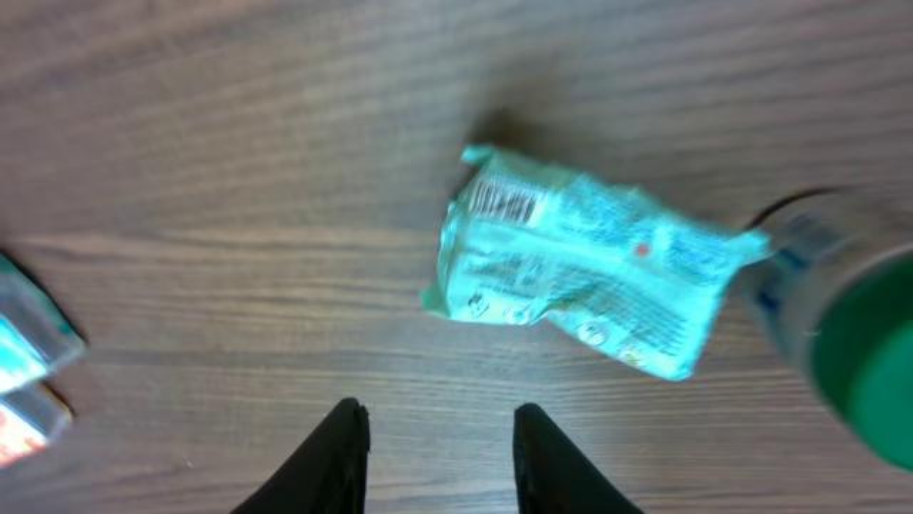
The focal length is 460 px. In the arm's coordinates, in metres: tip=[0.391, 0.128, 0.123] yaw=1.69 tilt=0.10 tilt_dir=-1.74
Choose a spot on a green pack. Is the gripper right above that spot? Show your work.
Green pack: pixel (568, 250)
Where the gripper would land: (477, 242)
Gap right in the picture ~ 0.037 m
Gap up in the picture ~ -0.002 m
Picture right, in the arm's axes = (cos(yaw), sin(yaw)) = (cos(1.69), sin(1.69)) = (-0.119, 0.993)
Picture up, in the arm's axes = (-sin(yaw), cos(yaw)) = (-0.993, -0.119)
Move = gap right * picture right + gap up * picture up = 0.037 * (-0.119, 0.993) + (-0.002) * (-0.993, -0.119) = (-0.002, 0.037) m
New position = tip + move = (0.391, 0.128) + (-0.002, 0.037) = (0.389, 0.165) m
Distance to move = sqrt((-0.002)**2 + 0.037**2) = 0.037 m
Lined up (within 0.02 m)? 0.037 >= 0.02, so no
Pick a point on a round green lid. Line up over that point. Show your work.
Round green lid: pixel (863, 341)
Where the gripper would land: (477, 242)
Gap right in the picture ~ 0.113 m
Gap up in the picture ~ -0.005 m
Picture right, in the arm's axes = (cos(yaw), sin(yaw)) = (cos(1.69), sin(1.69)) = (-0.119, 0.993)
Picture up, in the arm's axes = (-sin(yaw), cos(yaw)) = (-0.993, -0.119)
Move = gap right * picture right + gap up * picture up = 0.113 * (-0.119, 0.993) + (-0.005) * (-0.993, -0.119) = (-0.008, 0.113) m
New position = tip + move = (0.391, 0.128) + (-0.008, 0.113) = (0.383, 0.241) m
Distance to move = sqrt((-0.008)**2 + 0.113**2) = 0.113 m
Lined up before the move (within 0.02 m)? 0.113 >= 0.02, so no
